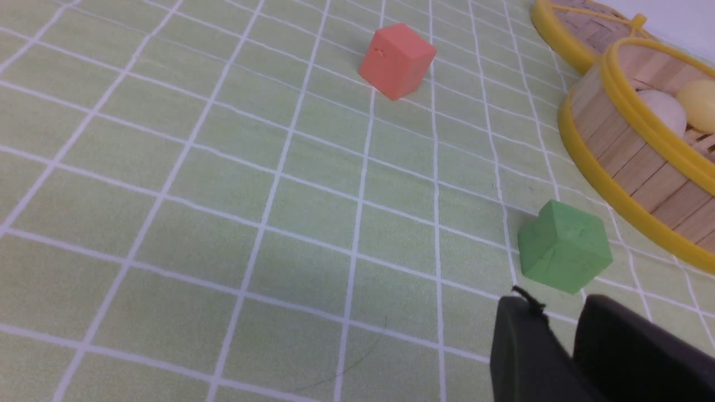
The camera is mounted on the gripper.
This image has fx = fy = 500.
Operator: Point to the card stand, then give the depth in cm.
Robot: No card stand in view, so I can't say.
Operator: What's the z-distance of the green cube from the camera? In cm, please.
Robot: Around 27.7cm.
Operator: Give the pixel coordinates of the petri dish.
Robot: The camera can't see the petri dish from here.
